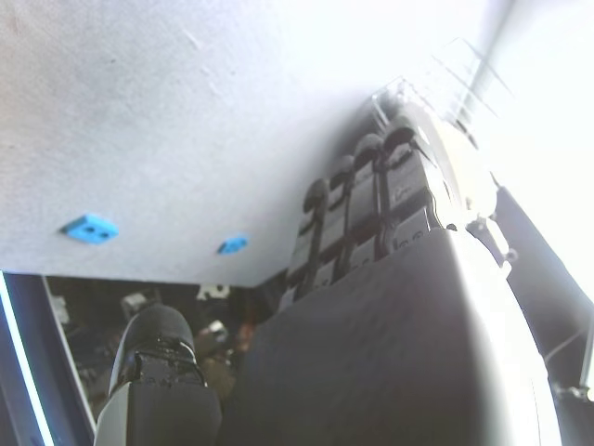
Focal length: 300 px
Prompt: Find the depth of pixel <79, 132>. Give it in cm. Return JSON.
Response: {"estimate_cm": 20.9}

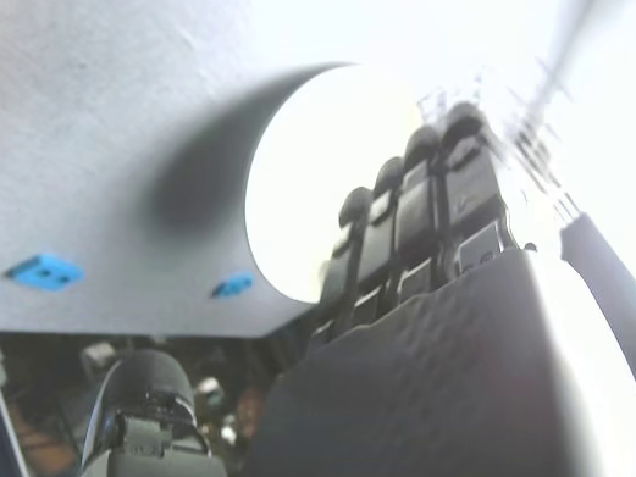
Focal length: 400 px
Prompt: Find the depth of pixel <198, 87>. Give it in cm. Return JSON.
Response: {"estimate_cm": 24.2}

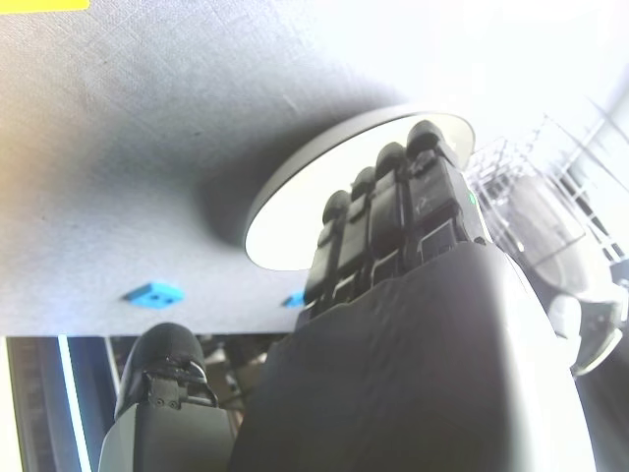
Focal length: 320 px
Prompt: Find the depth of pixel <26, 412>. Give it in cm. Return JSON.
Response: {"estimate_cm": 38.6}

